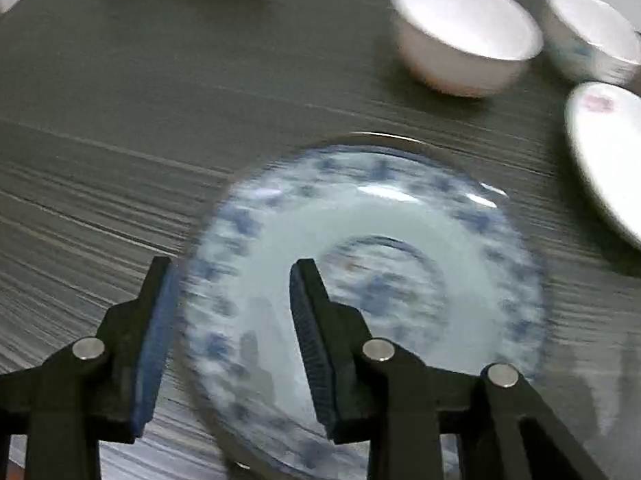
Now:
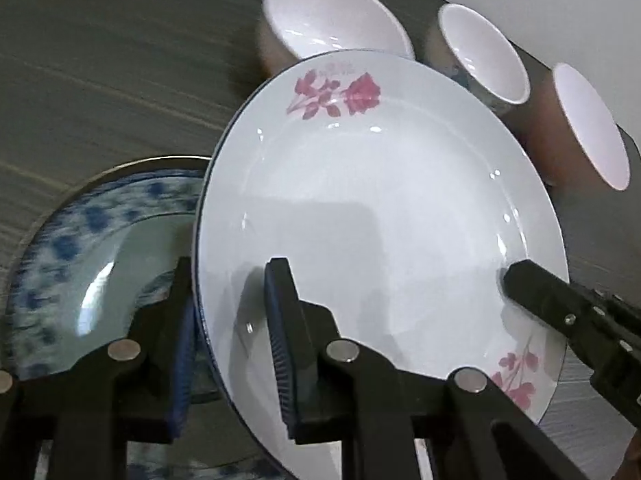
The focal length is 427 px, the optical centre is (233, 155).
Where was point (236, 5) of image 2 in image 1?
[369, 18]
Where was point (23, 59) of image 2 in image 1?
[181, 77]
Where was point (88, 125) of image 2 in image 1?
[252, 124]
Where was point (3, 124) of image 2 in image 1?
[168, 129]
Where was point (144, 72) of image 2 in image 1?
[297, 78]
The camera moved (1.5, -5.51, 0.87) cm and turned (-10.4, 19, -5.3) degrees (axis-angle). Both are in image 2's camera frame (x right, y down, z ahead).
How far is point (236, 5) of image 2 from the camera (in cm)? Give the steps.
Match in image 1: (369, 18)
Lens distortion: too large to triangulate
Estimated depth ≈ 34.0 cm
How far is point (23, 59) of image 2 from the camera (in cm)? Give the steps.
Match in image 1: (181, 77)
Lens distortion: too large to triangulate
Estimated depth ≈ 26.1 cm
